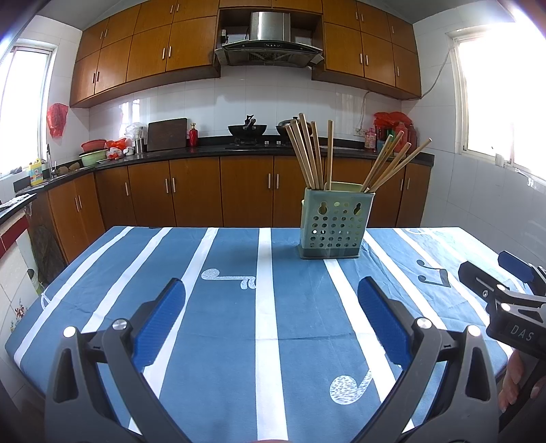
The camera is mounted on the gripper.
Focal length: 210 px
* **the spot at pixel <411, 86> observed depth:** 1.43 meters
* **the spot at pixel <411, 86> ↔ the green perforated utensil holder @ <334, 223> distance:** 2.15 meters
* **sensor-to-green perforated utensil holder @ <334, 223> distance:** 0.38 meters
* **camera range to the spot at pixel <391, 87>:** 1.45 meters
